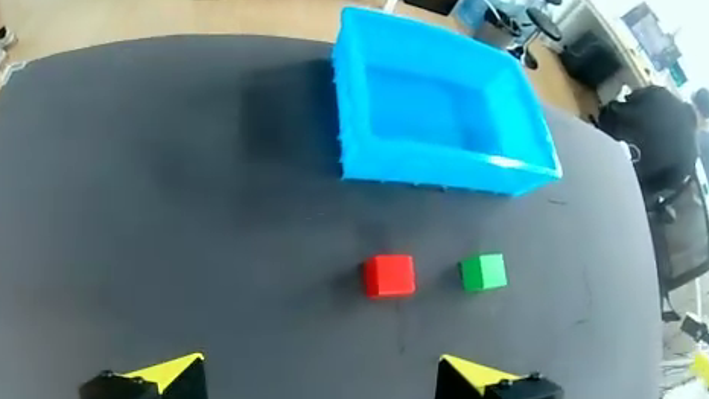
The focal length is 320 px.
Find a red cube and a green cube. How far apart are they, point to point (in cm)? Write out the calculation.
Red cube: at (390, 274), depth ≈ 23.7 cm
Green cube: at (481, 271), depth ≈ 25.3 cm
Difference in the image plane ≈ 8.7 cm
Depth difference = 25.3 − 23.7 = 1.6 cm
Distance = √(difference in the image plane² + depth difference²) = √(8.7² + 1.6²) = 8.8 cm
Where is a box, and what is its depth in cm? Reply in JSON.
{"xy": [434, 108], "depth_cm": 32.0}
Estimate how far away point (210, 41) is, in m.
0.295
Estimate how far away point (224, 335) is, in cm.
22.7
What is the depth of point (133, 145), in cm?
24.8
